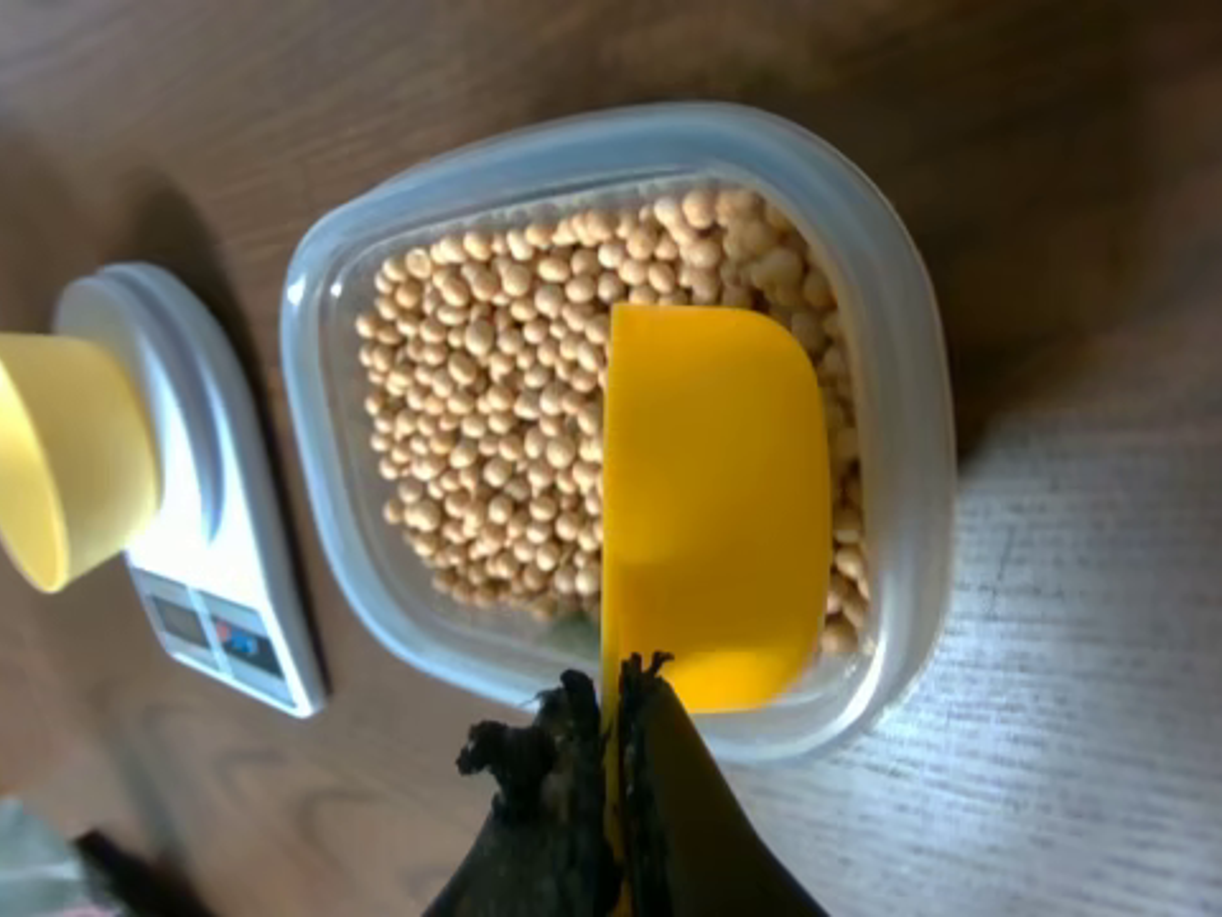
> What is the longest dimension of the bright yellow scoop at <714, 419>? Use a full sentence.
The length of the bright yellow scoop at <714, 419> is about 6.0 cm.
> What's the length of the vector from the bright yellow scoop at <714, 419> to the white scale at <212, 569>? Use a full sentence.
The bright yellow scoop at <714, 419> and the white scale at <212, 569> sit about 34.8 cm from each other.
